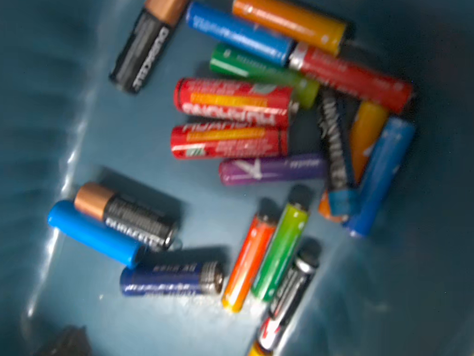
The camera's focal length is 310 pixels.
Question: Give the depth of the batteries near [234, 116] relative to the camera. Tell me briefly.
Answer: The distance between the lens and the batteries near [234, 116] is 4.9 in.

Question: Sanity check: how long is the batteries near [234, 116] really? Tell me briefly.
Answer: The longest visible dimension of the batteries near [234, 116] is 2.0 in.

